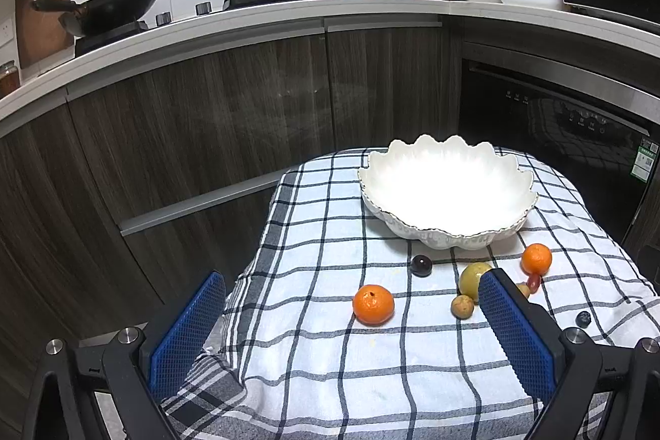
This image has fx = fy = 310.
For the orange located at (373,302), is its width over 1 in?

Yep

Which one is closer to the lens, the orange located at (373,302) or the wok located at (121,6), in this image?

orange

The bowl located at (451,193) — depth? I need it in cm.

53

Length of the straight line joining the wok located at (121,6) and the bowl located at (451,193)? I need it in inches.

34

